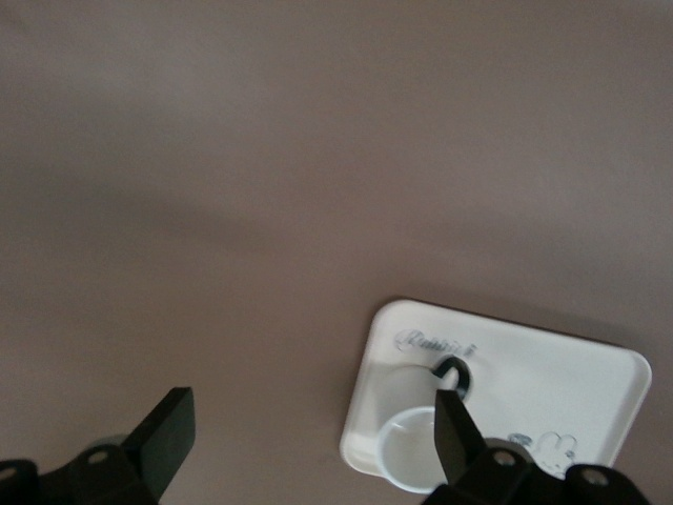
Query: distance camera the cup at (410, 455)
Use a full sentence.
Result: From where the picture was taken, the cup at (410, 455) is about 40.9 centimeters away.
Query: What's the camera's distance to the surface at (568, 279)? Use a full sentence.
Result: The camera is separated from the surface at (568, 279) by 42.4 centimeters.
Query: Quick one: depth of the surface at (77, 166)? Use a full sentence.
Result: The image puts the surface at (77, 166) at a depth of 41.2 centimeters.
